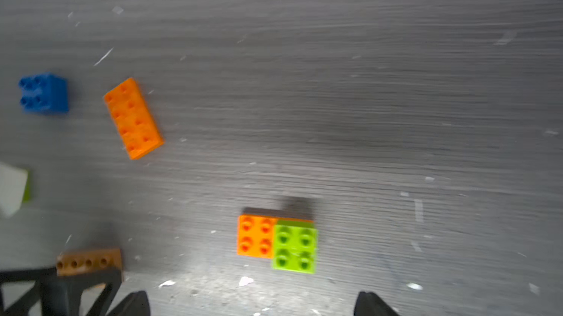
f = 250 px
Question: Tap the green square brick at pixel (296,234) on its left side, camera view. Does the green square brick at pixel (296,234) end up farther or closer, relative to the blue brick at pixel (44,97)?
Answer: farther

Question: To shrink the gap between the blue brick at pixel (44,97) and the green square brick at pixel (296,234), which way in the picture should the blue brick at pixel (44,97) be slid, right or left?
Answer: right

